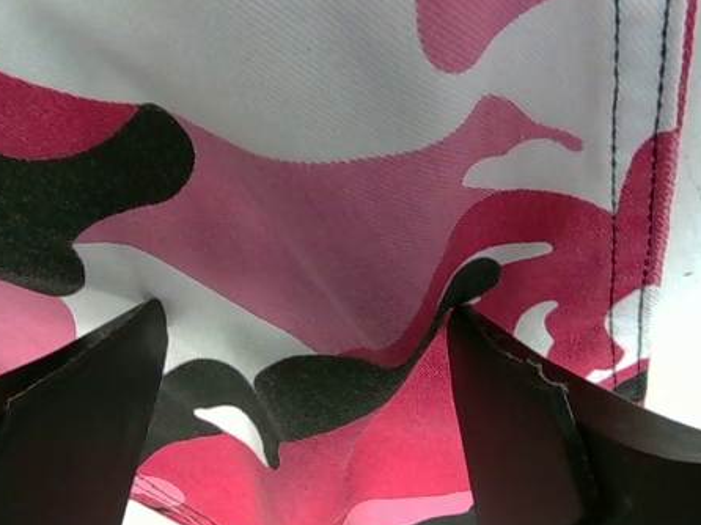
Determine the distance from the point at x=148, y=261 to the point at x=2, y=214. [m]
0.03 meters
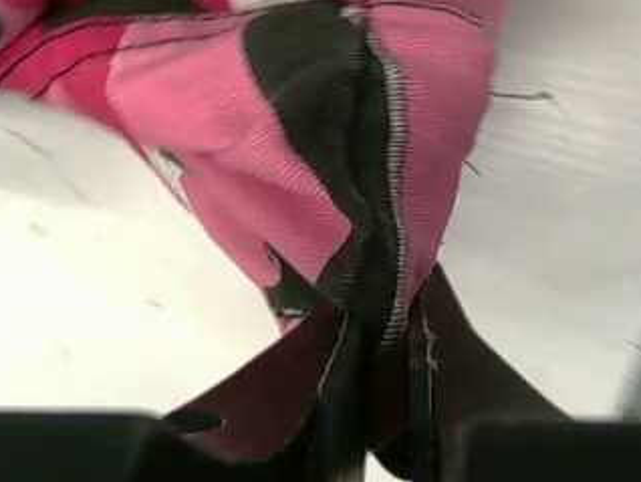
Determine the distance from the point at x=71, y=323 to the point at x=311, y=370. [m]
0.26 meters
